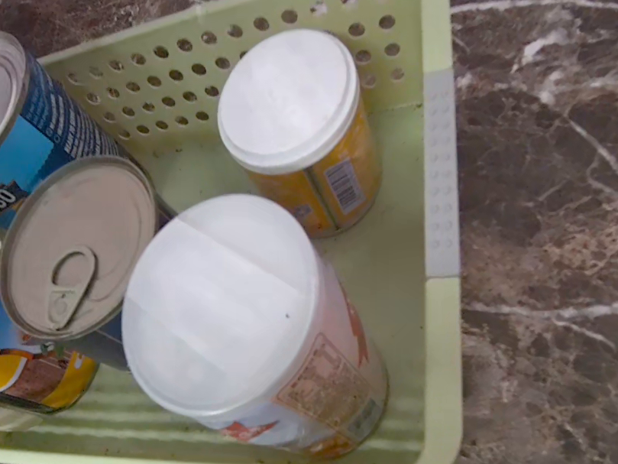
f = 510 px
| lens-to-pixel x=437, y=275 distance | 17.5 centimetres |
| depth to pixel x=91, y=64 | 30.1 centimetres |
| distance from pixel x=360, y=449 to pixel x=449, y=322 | 10.2 centimetres |
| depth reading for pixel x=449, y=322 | 16.7 centimetres |
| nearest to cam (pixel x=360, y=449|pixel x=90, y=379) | pixel x=360, y=449 |
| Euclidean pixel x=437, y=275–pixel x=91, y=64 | 23.3 centimetres |
